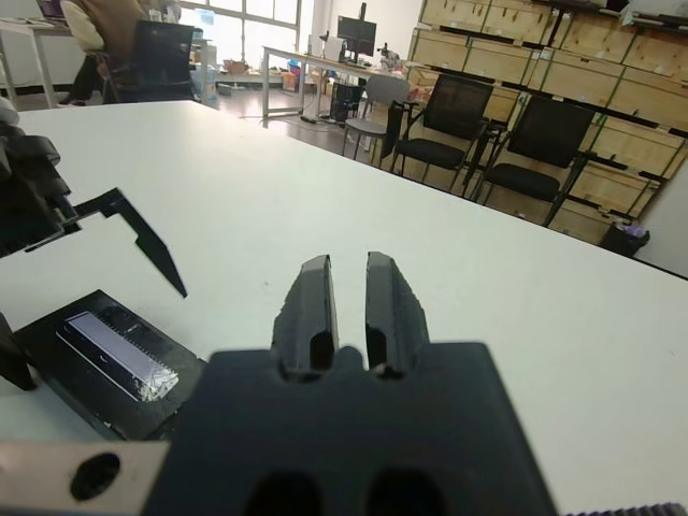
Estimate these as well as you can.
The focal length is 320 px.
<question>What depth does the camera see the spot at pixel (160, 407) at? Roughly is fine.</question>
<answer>17 cm or so.</answer>
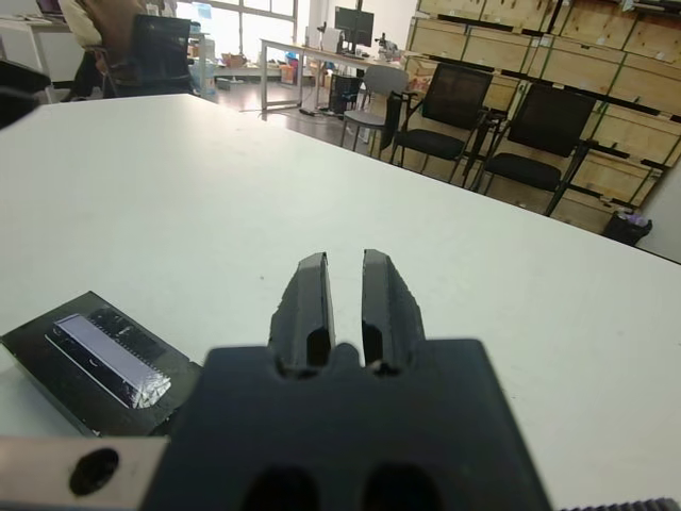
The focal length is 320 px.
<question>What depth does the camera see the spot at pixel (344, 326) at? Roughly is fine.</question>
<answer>26 cm or so.</answer>
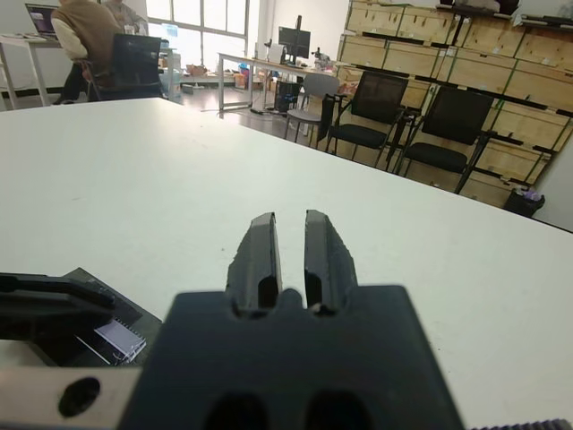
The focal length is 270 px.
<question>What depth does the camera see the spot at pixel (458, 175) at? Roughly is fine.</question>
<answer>231 cm or so.</answer>
